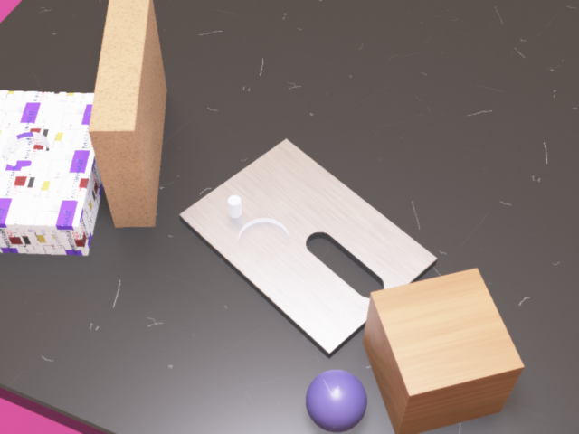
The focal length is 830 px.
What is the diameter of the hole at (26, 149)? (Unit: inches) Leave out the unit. 1.5
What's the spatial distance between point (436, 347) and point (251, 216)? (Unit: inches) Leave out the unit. 8.2
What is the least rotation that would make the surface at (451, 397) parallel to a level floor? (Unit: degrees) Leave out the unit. 90
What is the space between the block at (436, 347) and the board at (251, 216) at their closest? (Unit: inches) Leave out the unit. 0.3
